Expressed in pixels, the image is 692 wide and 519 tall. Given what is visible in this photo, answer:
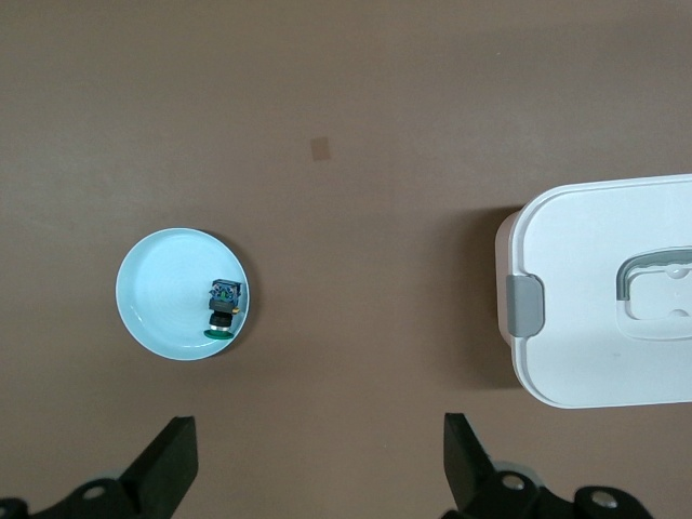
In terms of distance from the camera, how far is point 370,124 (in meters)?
0.559

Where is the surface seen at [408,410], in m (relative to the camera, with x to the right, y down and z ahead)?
(0.084, 0.211, 0.603)

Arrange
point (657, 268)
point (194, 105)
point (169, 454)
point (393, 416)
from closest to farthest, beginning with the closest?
point (169, 454) → point (657, 268) → point (194, 105) → point (393, 416)

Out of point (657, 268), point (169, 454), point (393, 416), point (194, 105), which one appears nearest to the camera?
point (169, 454)

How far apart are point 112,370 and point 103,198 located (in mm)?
247

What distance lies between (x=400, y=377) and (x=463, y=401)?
3.83 inches

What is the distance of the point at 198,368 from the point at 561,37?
2.196ft

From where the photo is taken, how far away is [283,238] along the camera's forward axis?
0.578 m

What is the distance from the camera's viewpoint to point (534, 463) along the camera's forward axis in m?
0.608

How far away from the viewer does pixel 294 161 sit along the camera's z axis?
0.566 meters

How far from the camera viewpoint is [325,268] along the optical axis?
0.582 m

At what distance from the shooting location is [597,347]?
0.429 meters

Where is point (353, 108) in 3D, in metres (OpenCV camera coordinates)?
(0.005, -0.207, 0.557)

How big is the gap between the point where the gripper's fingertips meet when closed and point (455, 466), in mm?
54

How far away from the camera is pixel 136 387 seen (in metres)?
0.605

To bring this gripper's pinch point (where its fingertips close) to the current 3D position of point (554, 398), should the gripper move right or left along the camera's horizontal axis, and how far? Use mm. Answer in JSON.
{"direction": "right", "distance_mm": 226}

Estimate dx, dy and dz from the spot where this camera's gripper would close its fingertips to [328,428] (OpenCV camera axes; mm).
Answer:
(-21, 177, 443)

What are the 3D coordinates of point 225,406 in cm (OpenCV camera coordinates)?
(-18.0, 20.6, 60.6)

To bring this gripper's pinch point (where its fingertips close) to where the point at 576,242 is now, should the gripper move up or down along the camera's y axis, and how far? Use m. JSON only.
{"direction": "up", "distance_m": 0.084}

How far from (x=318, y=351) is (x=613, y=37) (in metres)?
0.576

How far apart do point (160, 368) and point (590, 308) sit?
559 mm

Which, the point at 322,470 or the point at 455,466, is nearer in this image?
the point at 455,466

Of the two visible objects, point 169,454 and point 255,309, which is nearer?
point 169,454

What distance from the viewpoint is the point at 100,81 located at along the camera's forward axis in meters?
0.559

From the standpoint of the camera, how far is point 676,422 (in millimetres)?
596

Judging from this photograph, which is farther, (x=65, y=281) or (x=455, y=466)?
(x=65, y=281)

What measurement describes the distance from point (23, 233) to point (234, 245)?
0.299 metres
